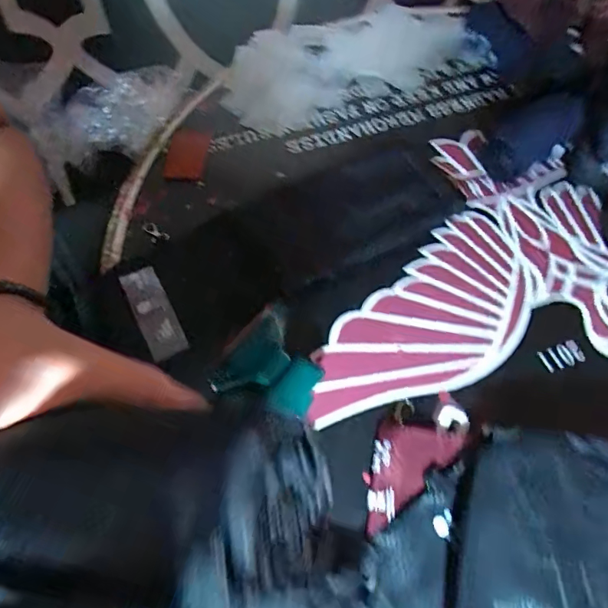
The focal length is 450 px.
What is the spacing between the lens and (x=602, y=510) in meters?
0.345

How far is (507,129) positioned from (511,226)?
0.141m

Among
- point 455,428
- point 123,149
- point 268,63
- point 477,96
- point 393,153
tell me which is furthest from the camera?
point 123,149

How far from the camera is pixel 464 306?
476 millimetres

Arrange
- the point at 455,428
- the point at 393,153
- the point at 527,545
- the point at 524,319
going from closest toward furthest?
the point at 527,545 → the point at 455,428 → the point at 524,319 → the point at 393,153

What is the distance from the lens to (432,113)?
0.634 meters

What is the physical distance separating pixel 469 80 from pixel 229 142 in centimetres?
38.3

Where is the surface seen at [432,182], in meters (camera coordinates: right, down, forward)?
(0.161, -0.152, 0.560)

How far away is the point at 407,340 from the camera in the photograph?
1.497 feet

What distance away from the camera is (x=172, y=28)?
101.9cm

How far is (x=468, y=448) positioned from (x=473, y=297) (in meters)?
0.164

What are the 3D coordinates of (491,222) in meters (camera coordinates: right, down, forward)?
(0.221, -0.096, 0.530)

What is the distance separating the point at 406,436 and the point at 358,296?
150mm

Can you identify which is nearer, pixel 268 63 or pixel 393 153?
pixel 393 153

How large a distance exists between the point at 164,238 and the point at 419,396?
33.3 centimetres

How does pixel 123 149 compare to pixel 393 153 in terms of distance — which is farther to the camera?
pixel 123 149

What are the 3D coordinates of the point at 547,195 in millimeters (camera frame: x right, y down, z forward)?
(300, -135, 554)

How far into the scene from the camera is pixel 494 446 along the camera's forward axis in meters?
0.383

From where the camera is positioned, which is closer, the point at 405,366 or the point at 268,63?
the point at 405,366

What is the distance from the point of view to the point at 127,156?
89.8 centimetres

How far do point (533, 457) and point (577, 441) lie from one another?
39 mm

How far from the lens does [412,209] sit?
1.794 feet

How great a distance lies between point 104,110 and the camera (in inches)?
36.03
